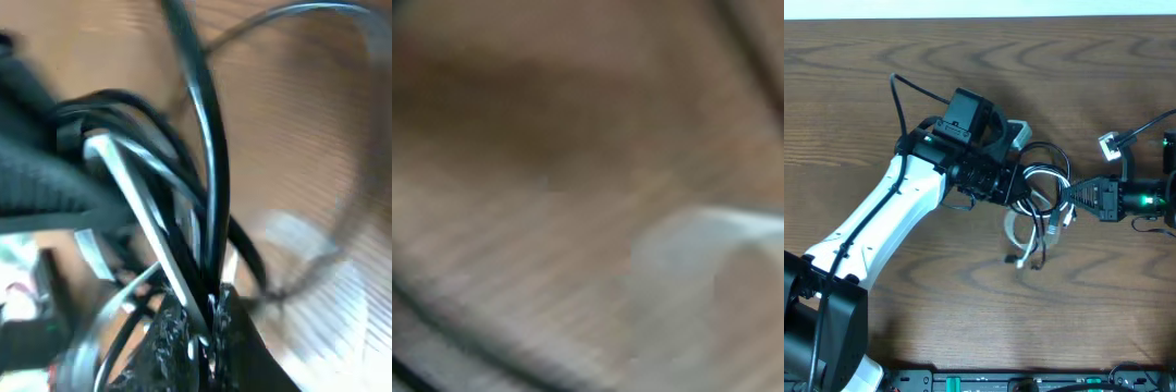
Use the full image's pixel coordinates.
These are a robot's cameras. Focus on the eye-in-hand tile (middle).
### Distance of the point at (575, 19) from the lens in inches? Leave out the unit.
8.5

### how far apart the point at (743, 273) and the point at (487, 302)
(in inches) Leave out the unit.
2.8

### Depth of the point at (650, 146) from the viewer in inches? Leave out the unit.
8.9

